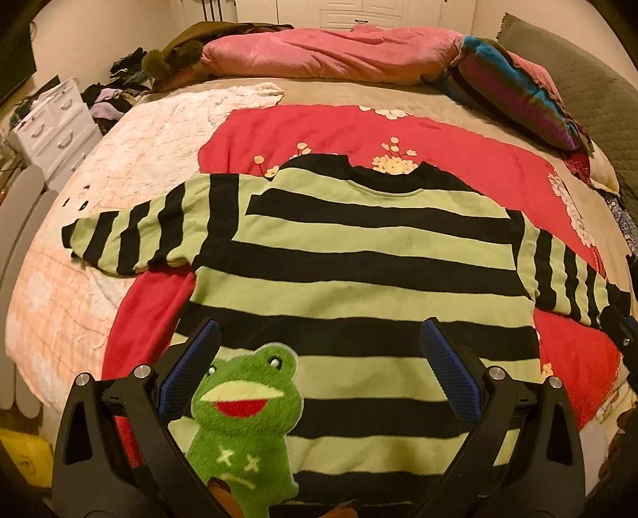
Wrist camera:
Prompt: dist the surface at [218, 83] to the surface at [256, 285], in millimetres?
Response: 835

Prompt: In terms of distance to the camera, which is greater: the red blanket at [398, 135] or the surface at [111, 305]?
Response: red blanket at [398, 135]

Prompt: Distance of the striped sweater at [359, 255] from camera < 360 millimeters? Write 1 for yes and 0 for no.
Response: 1

